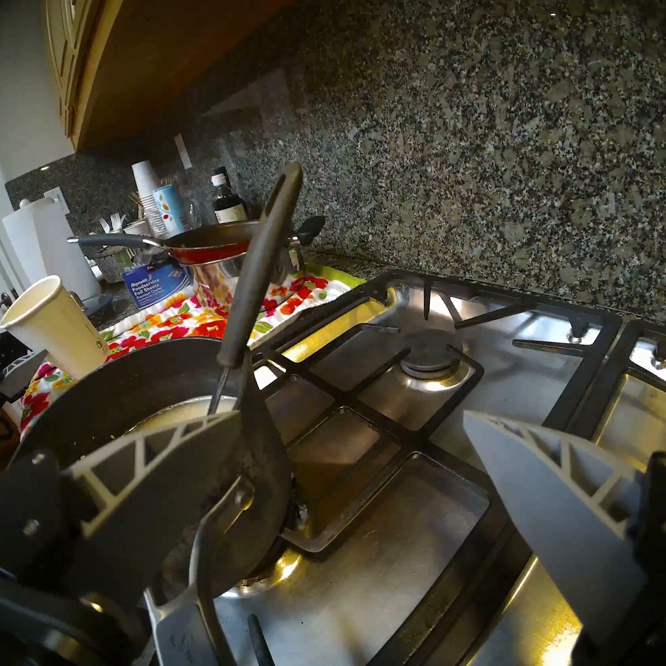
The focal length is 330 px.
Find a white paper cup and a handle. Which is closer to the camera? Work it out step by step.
White paper cup: at (46, 320), depth ~ 29.9 cm
Handle: at (256, 271), depth ~ 18.2 cm
Compare the depths: 18.2 < 29.9
Closer to the camera: handle
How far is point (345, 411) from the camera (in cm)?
27.3
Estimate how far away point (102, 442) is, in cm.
21.8
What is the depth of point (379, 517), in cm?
21.0
